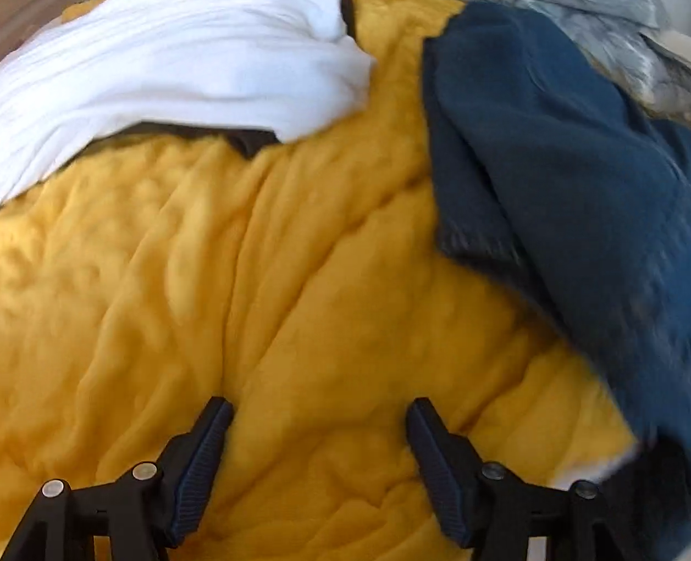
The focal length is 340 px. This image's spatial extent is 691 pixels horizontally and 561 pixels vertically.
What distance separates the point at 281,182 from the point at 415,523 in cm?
13.5

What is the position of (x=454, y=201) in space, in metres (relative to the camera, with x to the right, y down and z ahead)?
(0.043, -0.032, 0.127)

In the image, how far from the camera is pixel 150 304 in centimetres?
10.2

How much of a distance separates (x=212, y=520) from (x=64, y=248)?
5.20 inches

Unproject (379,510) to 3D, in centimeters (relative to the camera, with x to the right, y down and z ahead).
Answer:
(1.2, 6.9, 8.6)

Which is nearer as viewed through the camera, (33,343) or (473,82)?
(33,343)

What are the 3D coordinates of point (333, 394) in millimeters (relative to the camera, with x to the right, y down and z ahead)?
(-3, 34, 97)

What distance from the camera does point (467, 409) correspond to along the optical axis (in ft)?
0.344

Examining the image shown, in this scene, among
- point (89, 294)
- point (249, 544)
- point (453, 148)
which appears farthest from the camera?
point (453, 148)

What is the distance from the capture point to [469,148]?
133 mm

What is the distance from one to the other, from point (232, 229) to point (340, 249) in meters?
0.042

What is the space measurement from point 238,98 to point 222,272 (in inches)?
3.53

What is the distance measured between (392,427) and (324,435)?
0.023 meters

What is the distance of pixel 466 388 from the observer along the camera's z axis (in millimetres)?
109

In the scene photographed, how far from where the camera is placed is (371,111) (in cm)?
17.2

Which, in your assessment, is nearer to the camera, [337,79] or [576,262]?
[576,262]

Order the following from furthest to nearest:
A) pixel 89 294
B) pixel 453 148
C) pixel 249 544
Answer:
1. pixel 453 148
2. pixel 89 294
3. pixel 249 544

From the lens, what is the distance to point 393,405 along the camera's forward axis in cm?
10.4

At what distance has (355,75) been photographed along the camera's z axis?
0.515 feet

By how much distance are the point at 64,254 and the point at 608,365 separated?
21.7 cm

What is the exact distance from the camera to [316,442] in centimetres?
9.3

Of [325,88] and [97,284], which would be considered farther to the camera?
[325,88]

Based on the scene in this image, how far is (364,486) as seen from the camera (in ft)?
0.290
